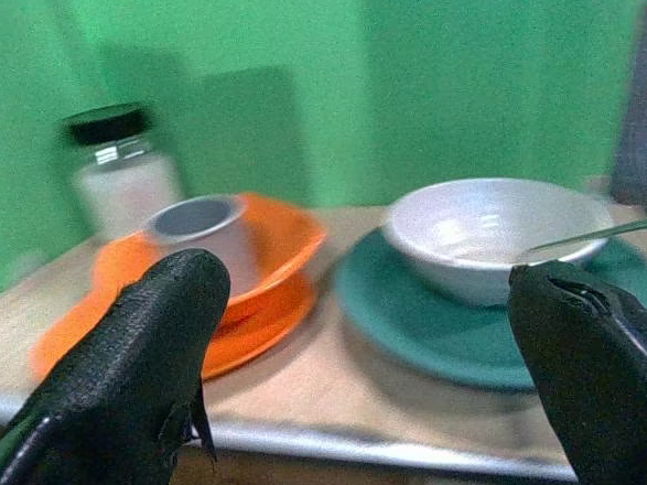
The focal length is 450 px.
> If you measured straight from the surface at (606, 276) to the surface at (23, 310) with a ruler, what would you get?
51.2 cm
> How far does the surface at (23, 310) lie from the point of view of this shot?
44.1 cm
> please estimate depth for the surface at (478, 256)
37.7 cm
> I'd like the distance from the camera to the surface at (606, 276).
31.9 cm
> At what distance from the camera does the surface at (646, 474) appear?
6.1 cm
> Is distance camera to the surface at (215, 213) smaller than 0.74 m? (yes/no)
yes
